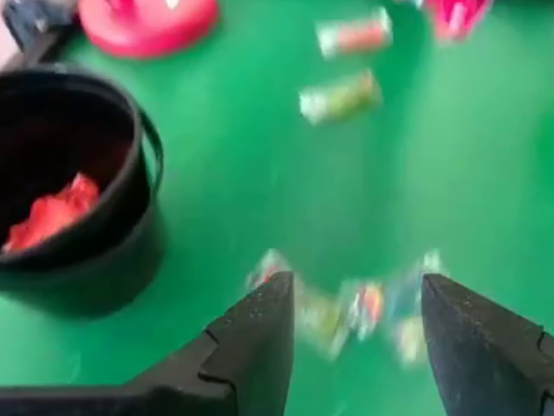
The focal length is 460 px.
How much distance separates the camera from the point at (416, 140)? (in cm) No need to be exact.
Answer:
About 40 centimetres.
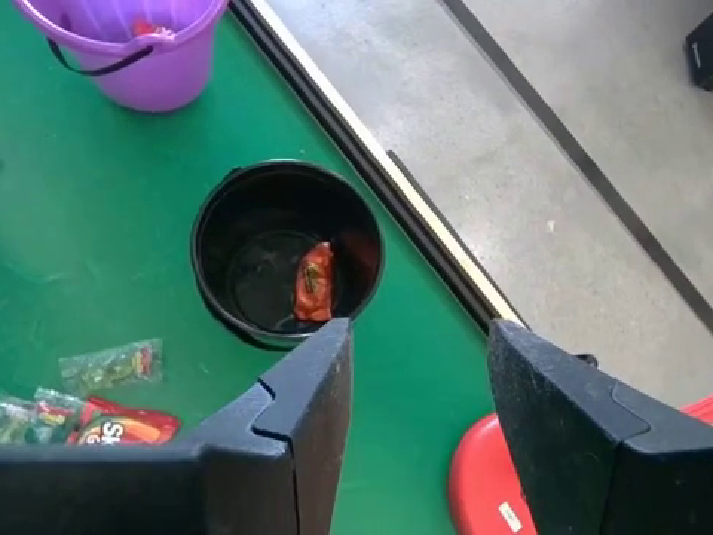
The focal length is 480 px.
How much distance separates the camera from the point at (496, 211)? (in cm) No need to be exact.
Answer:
About 152 centimetres.
